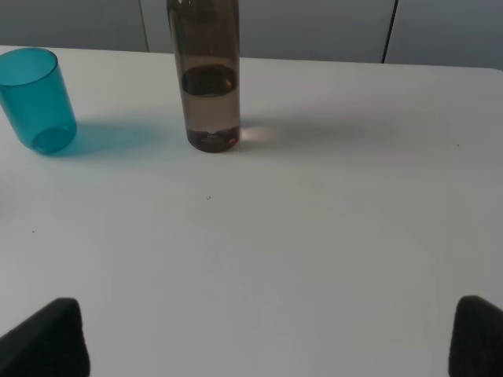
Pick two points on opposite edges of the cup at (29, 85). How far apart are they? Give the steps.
True size ≈ 11.1 cm
Edge pixels: (19, 48), (49, 152)
Apparent size = sqrt((49 - 19)^2 + (152 - 48)^2) = 108 px
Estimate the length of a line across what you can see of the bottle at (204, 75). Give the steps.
True size ≈ 6.0 cm
Edge pixels: (178, 76), (238, 75)
Apparent size = sqrt((238 - 178)^2 + (76 - 75)^2) = 60 px
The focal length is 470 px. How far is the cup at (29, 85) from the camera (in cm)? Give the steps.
Distance from the camera = focal length * true size / apparent size = 470 * 11.1 / 108 = 48.3 cm
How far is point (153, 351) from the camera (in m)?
0.375
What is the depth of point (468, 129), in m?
0.560
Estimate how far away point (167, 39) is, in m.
0.815
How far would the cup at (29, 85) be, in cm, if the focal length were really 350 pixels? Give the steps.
Distance from the camera = focal length * true size / apparent size = 350 * 11.1 / 108 = 36.0 cm
